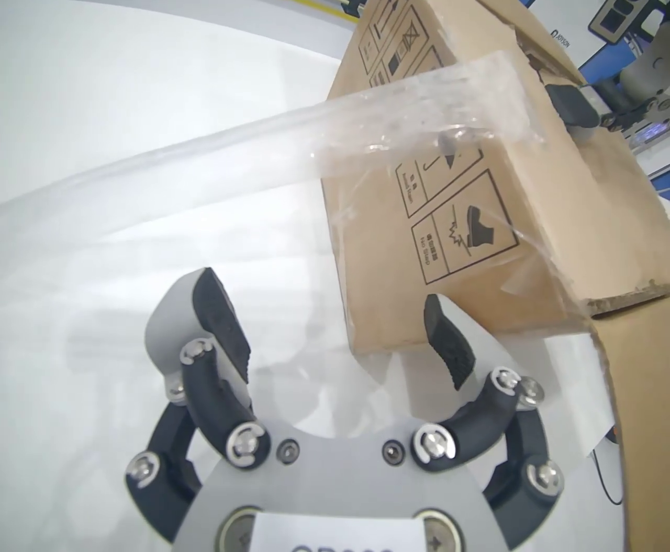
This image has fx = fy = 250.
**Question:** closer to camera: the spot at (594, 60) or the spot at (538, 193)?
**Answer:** The closer one is the spot at (538, 193).

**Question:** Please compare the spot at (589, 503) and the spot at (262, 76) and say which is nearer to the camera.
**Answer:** The spot at (262, 76) is nearer the lens.

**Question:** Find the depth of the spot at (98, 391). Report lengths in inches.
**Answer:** 5.5 in from the camera.

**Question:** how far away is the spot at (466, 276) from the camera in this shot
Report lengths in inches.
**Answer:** 4.4 in.

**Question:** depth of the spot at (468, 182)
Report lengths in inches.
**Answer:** Close to 4.3 in.

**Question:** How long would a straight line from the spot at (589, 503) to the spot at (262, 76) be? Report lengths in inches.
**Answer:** 84.4 in or so.

